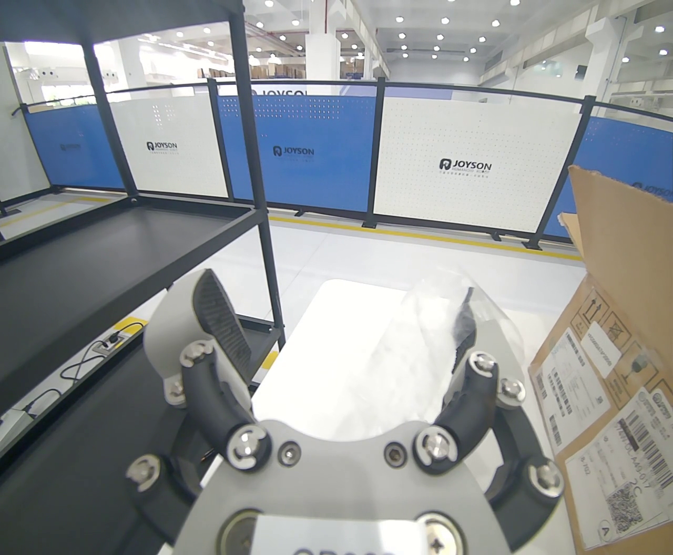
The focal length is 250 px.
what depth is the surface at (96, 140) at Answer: 8.4 ft
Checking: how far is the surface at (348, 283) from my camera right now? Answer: 1.7 ft
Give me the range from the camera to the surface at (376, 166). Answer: 7.1 ft
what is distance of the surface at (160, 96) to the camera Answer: 7.3 ft
